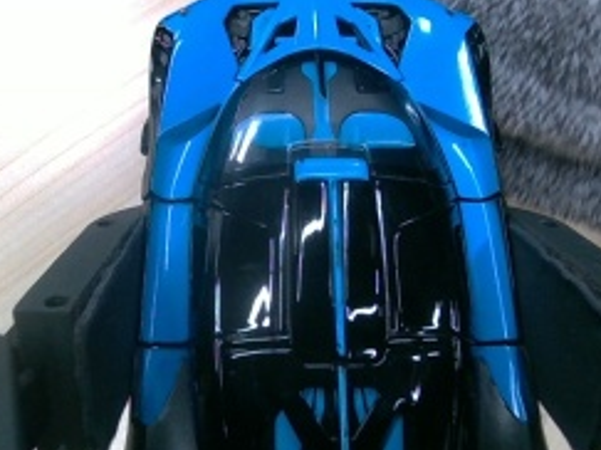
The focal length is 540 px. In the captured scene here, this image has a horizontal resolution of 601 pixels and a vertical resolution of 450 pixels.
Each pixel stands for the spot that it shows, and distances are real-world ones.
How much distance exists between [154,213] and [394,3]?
0.059m

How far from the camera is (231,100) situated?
89 millimetres

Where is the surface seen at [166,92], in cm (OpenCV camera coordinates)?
(-2.2, -2.2, 8.8)

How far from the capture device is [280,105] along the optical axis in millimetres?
89

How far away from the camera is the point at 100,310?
6.6 centimetres

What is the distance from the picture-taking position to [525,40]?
154 millimetres

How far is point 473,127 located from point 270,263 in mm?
42

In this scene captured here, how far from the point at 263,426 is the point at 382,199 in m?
0.034

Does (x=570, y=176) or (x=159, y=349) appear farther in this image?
(x=570, y=176)

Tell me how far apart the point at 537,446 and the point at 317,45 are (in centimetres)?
7.1

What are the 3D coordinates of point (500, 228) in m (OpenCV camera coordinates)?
(0.030, 0.000, 0.084)

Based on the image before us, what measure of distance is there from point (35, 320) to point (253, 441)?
0.030 meters

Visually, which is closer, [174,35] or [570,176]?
[174,35]

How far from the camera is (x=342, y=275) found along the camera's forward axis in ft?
0.233

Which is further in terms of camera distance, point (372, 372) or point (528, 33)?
point (528, 33)

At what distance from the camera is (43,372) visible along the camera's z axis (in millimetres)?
62

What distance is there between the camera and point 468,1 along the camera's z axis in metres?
0.159

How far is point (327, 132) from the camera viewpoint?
0.286ft

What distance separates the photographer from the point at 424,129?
89mm

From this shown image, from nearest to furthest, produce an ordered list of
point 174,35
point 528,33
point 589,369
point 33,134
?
point 589,369 → point 174,35 → point 528,33 → point 33,134

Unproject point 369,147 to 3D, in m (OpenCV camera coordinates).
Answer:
(0.011, -0.012, 0.085)

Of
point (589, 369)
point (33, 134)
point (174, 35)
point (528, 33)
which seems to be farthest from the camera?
point (33, 134)

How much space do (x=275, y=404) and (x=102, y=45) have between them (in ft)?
0.808
